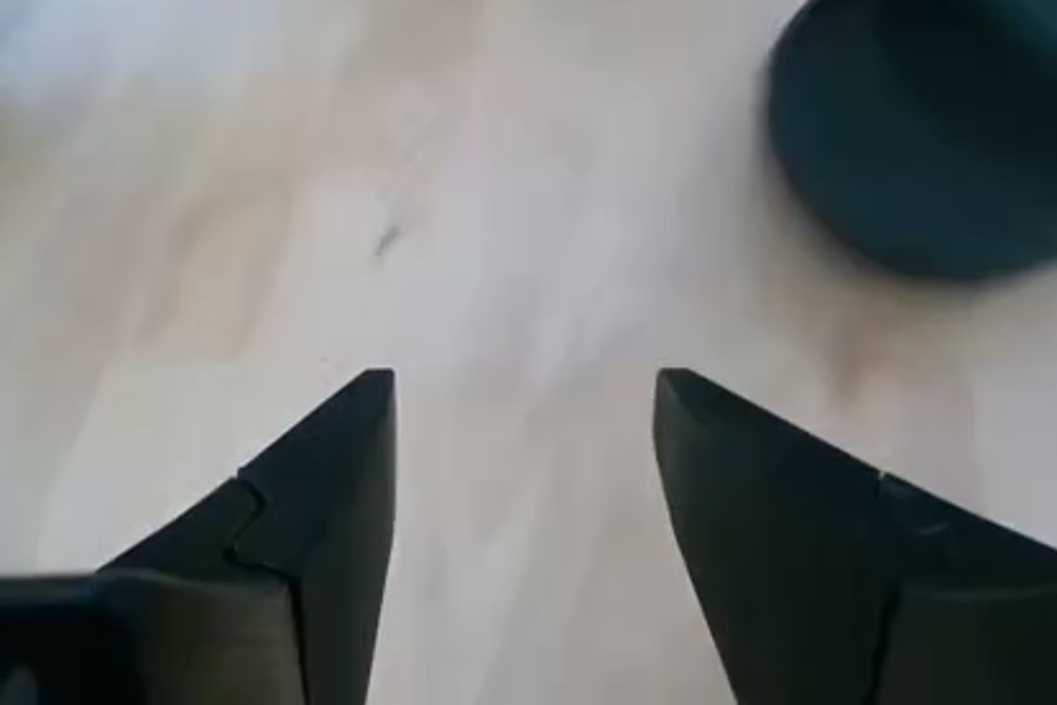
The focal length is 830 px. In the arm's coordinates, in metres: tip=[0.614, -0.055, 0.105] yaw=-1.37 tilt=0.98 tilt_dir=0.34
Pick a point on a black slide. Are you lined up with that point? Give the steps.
Black slide: pixel (1017, 62)
Going straight down, the gripper lands at: (586, 588)
Error right in the image ~ 0.110 m
Error up in the image ~ 0.094 m
Image right, in the arm's axes = (cos(yaw), sin(yaw)) = (cos(-1.37), sin(-1.37)) = (0.199, -0.980)
Image up, in the arm's axes = (-sin(yaw), cos(yaw)) = (0.980, 0.199)
Move = error right * image right + error up * image up = 0.110 * (0.199, -0.980) + 0.094 * (0.980, 0.199) = (0.114, -0.089) m
New position = tip + move = (0.614, -0.055) + (0.114, -0.089) = (0.728, -0.144) m
Distance to move = sqrt(0.114**2 + (-0.089)**2) = 0.145 m
Lined up (within 0.02 m)? 0.145 >= 0.02, so no
